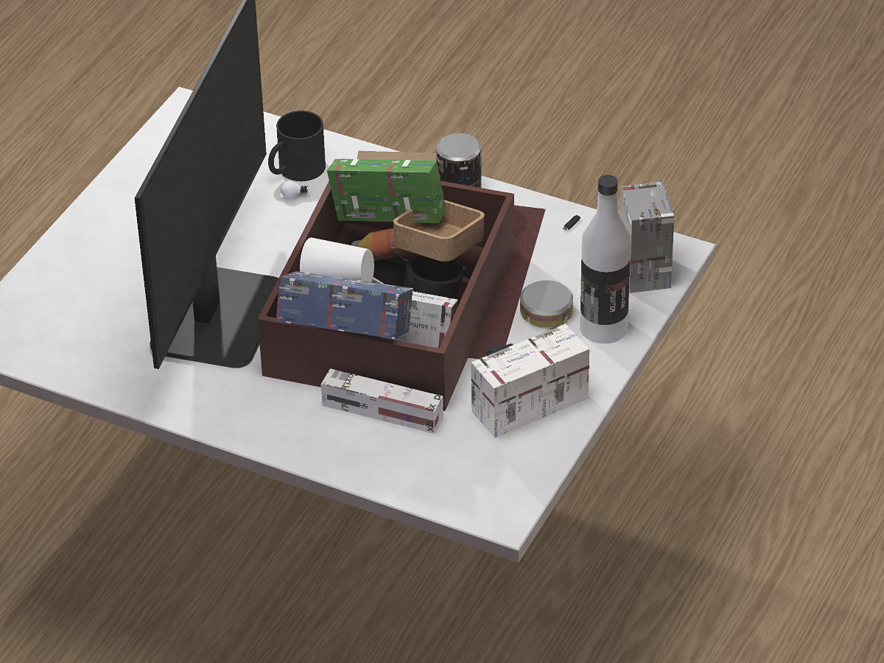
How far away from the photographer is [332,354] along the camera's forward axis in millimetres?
4402

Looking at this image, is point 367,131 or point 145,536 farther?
point 367,131

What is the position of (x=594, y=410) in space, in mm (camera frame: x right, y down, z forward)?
(236, 122, 4407)

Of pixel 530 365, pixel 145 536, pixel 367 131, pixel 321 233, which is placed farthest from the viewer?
pixel 367 131

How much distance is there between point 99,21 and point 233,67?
191.9 centimetres

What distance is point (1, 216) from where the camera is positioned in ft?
18.951

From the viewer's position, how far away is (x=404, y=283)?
15.002ft

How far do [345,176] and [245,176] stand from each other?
162 millimetres

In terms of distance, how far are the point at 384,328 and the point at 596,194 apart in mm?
1535

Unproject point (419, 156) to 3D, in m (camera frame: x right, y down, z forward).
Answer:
(-0.038, -0.297, 4.841)

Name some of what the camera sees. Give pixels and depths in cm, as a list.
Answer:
- box [344, 304]: 435.7 cm
- mug [299, 146]: 479.0 cm

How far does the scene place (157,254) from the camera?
4.203 meters

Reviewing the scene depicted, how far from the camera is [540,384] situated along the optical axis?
14.258 ft

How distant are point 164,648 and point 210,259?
2.600 feet

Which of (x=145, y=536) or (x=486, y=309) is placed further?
(x=145, y=536)

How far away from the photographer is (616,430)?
5.281 meters

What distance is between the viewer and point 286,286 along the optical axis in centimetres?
438.0

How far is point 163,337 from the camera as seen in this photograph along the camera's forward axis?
14.108 ft
